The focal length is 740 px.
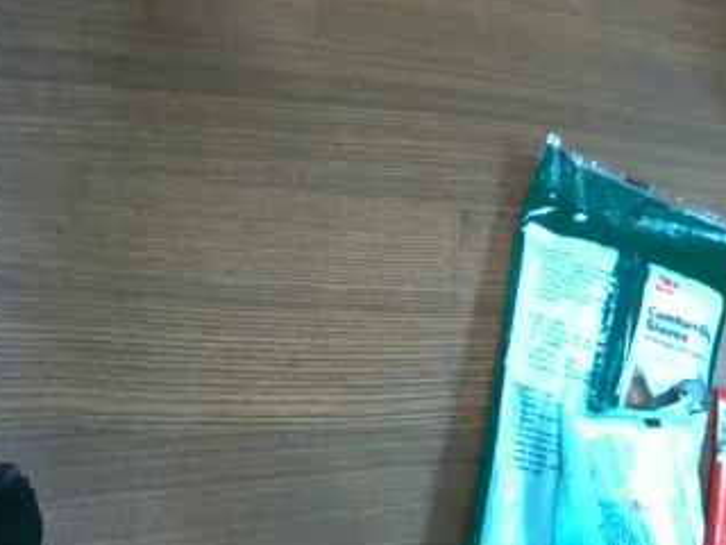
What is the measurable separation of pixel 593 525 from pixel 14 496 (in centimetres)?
27.7

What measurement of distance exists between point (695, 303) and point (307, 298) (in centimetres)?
20.4

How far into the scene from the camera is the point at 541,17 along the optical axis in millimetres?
378

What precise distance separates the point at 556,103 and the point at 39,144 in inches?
9.59

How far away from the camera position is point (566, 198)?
1.168 feet

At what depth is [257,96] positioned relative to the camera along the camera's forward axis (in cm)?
32.4

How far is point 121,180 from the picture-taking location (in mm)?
303

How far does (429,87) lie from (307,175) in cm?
7.7

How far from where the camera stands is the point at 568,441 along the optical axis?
0.328 m

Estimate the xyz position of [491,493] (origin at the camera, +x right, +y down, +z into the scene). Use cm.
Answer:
(5.7, 9.6, 32.1)

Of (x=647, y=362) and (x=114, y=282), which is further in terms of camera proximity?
(x=647, y=362)

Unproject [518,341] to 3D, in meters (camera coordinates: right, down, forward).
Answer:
(0.073, 0.032, 0.338)

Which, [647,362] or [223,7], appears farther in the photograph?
[647,362]

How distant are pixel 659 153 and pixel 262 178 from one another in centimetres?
22.1

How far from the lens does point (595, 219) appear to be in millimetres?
359

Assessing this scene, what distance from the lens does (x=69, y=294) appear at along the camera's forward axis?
0.959 ft

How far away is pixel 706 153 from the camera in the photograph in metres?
0.404

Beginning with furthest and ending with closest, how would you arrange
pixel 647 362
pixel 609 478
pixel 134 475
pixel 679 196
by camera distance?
pixel 679 196 > pixel 647 362 > pixel 609 478 > pixel 134 475

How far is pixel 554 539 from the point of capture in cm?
32.5

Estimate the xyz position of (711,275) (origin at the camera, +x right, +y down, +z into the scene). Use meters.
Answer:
(0.188, 0.002, 0.382)

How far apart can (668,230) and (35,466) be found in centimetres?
30.9

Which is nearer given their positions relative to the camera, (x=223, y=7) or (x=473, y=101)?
(x=223, y=7)

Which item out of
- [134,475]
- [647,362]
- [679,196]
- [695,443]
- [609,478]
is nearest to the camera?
[134,475]
